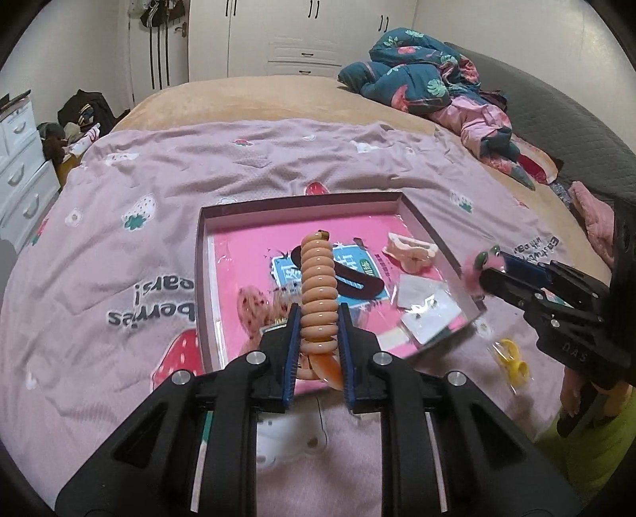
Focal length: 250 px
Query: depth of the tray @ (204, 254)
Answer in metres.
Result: I'd say 0.262 m.
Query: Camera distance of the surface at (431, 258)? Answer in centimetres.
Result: Around 30.3 cm.
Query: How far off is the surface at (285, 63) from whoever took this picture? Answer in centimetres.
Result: Maybe 192.0 cm.
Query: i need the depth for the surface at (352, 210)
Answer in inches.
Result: 14.4 in from the camera.
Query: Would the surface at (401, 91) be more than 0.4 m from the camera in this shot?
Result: Yes.
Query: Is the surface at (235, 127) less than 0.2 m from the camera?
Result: No.
